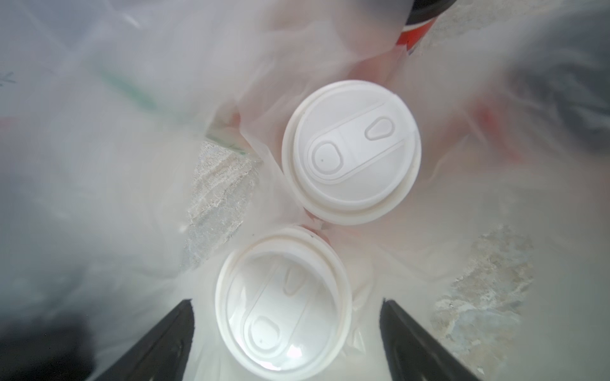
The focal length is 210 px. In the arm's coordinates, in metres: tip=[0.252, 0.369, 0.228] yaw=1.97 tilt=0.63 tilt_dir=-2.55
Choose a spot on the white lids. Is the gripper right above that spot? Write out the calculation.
White lids: at (351, 155)
Where the gripper would land: (313, 253)
Offset right in the image ≈ 0.033 m
Offset up in the image ≈ 0.078 m
Image right, in the arm's axes = (cos(yaw), sin(yaw)) = (cos(1.97), sin(1.97)) = (-0.389, 0.921)
Image up, in the arm's axes = (-sin(yaw), cos(yaw)) = (-0.921, -0.389)
Move = offset right * image right + offset up * image up = 0.033 * (-0.389, 0.921) + 0.078 * (-0.921, -0.389) = (-0.085, 0.000) m
New position = tip + move = (0.252, 0.369) + (-0.085, 0.000) = (0.167, 0.369) m
Distance to move = sqrt((-0.085)^2 + 0.000^2) = 0.085 m
Lined up (within 0.02 m)? 0.085 >= 0.02, so no
